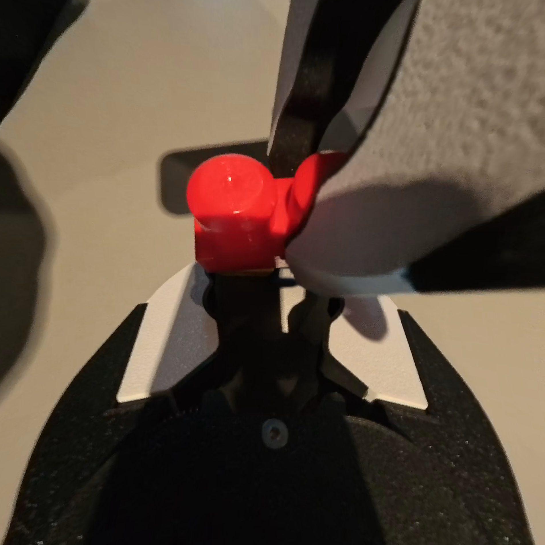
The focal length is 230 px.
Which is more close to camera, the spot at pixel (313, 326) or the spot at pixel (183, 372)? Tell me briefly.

Looks like the spot at pixel (183, 372).

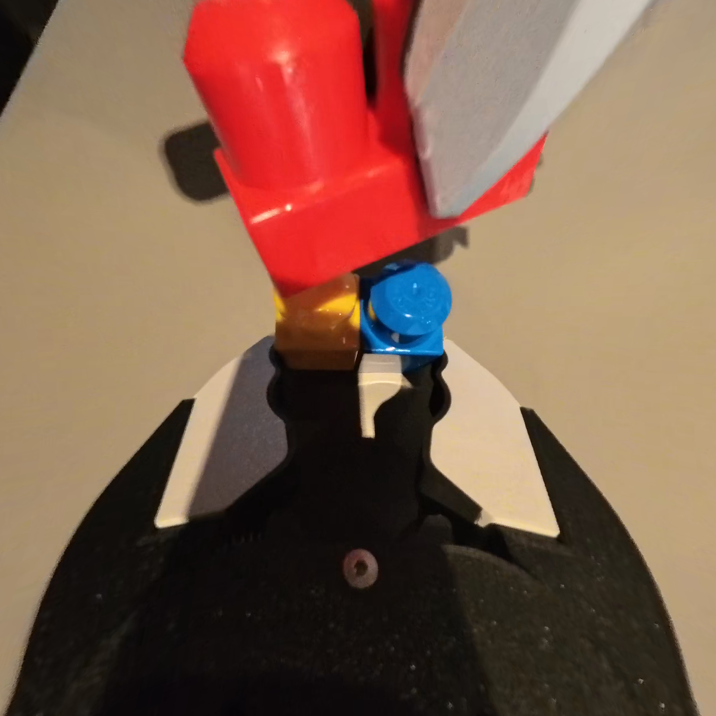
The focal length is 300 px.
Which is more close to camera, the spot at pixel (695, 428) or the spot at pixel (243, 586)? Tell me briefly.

Looks like the spot at pixel (243, 586).

